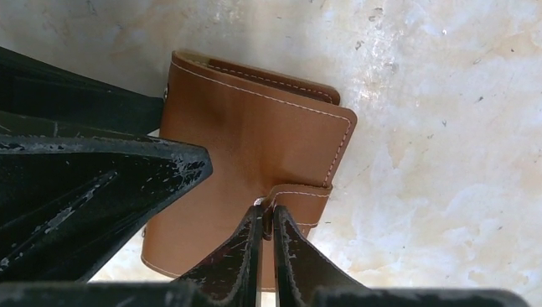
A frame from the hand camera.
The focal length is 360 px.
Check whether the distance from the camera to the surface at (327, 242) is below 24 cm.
yes
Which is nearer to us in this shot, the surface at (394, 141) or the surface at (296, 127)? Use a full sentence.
Comparing how far the surface at (394, 141) and the surface at (296, 127) are from the camera, the nearer is the surface at (296, 127).
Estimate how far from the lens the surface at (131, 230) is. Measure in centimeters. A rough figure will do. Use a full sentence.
The surface at (131, 230) has a depth from the camera of 12 cm.
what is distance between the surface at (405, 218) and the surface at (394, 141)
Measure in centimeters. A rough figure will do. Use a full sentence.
The vector from the surface at (405, 218) to the surface at (394, 141) has a length of 4 cm.
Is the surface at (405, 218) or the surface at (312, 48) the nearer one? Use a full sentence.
In the depth comparison of the surface at (405, 218) and the surface at (312, 48), the closer one is the surface at (312, 48).
